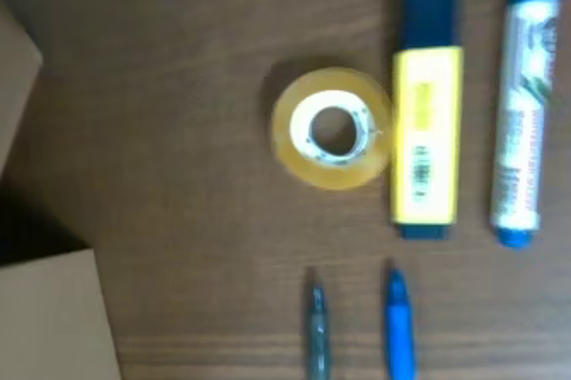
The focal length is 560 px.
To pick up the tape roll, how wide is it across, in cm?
5.4 cm
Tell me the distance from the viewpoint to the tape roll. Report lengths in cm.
24.9 cm
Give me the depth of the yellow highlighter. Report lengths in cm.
23.6 cm
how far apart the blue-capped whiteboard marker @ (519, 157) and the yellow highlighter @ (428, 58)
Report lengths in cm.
5.7 cm
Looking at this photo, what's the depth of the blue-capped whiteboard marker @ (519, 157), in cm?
23.6 cm
